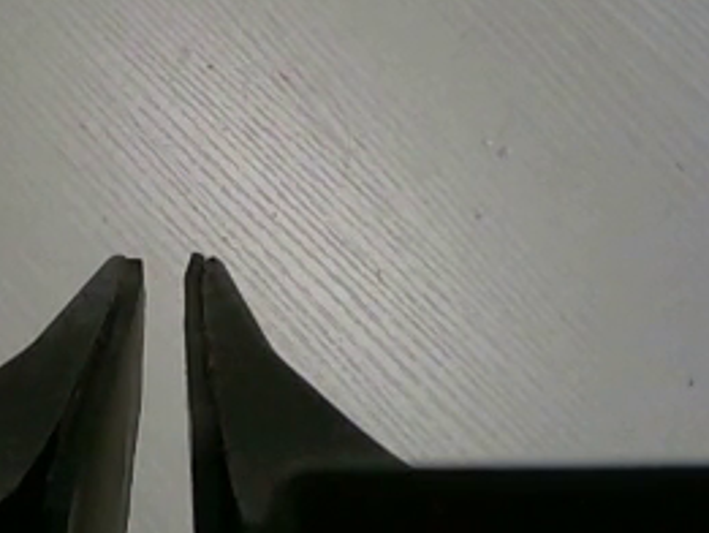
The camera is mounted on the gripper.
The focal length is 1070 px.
Operator: Give me the range from the camera to point (161, 28).
Robot: 342 millimeters
Operator: I want to know how far point (145, 55) is from the camera.
Robot: 340 millimeters
Operator: How far is point (680, 101) from me, looking through this camera?
Robot: 365 millimeters
Operator: I want to know how far point (205, 208) is from the camera.
Robot: 335 millimeters
Operator: I want to know how far point (422, 110) is from the camera.
Robot: 351 millimeters
Operator: How long would a straight line from point (205, 208) to point (145, 55) be?
Robot: 55 millimeters
Operator: need distance point (281, 12) to point (422, 110)
Robot: 57 millimeters
Operator: From the camera, how far is point (414, 28)?
Robot: 355 millimeters
